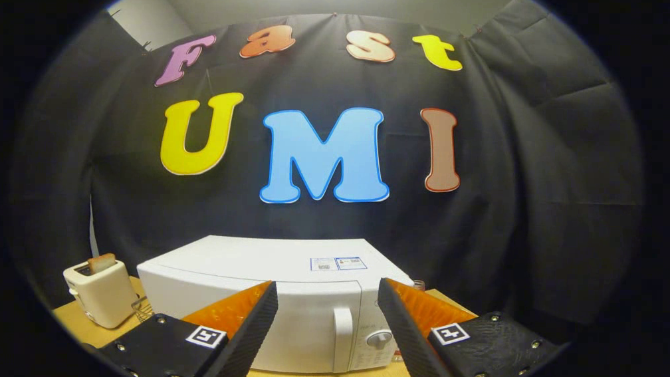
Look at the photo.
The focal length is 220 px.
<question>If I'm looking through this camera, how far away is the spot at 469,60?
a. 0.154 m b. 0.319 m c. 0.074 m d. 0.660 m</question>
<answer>d</answer>
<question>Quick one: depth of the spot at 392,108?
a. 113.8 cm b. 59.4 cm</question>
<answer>b</answer>
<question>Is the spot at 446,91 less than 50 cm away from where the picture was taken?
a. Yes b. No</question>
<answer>b</answer>
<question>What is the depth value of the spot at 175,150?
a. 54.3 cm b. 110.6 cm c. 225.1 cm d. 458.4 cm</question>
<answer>a</answer>
